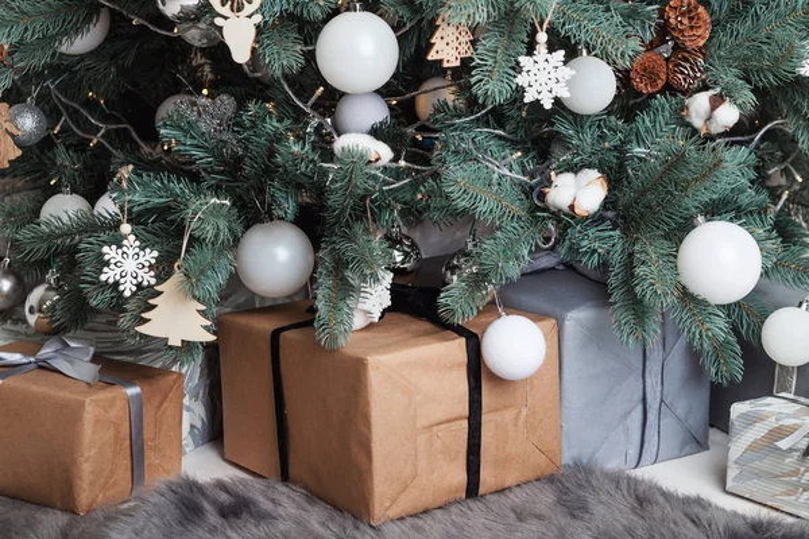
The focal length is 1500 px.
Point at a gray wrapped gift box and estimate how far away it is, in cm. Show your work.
Location: (616, 377)
Edge pixels: (530, 275), (681, 456)
Apparent size = √((681 − 530)² + (456 − 275)²) = 236 px
Real size ≈ 24.6 cm
Distance from the camera = focal length × real size ÷ apparent size = 1500 × 24.6 ÷ 236 = 156.4 cm
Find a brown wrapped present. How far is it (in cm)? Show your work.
Location: (383, 410)
Edge pixels: (224, 388), (558, 434)
Apparent size = √((558 − 224)² + (434 − 388)²) = 337 px
Real size ≈ 33.4 cm
Distance from the camera = focal length × real size ÷ apparent size = 1500 × 33.4 ÷ 337 = 148.7 cm
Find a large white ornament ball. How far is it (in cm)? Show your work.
Location: (719, 262)
Edge pixels: (680, 245), (758, 278)
Apparent size = √((758 − 680)² + (278 − 245)²) = 85 px
Real size ≈ 7.9 cm
Distance from the camera = focal length × real size ÷ apparent size = 1500 × 7.9 ÷ 85 = 139.4 cm
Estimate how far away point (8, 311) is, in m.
1.75
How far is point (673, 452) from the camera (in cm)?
160.6
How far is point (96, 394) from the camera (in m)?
1.47
